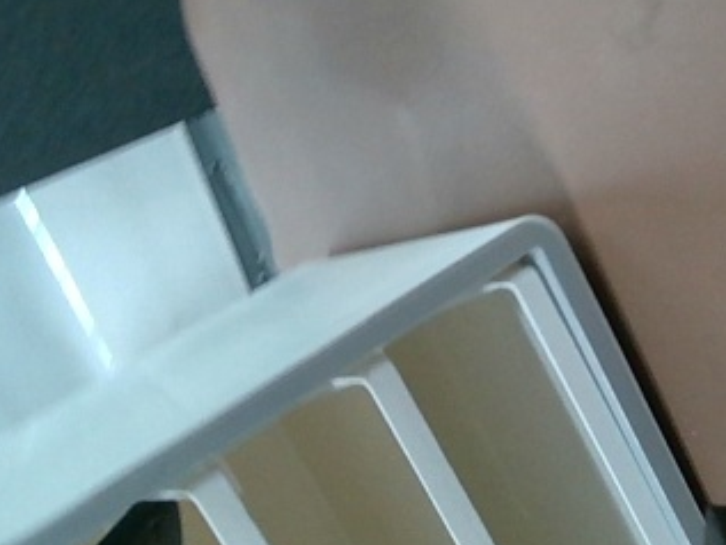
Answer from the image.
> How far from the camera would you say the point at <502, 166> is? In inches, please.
About 14.3 in from the camera.
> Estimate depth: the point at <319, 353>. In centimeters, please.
Around 30.3 cm.
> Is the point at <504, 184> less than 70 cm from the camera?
Yes
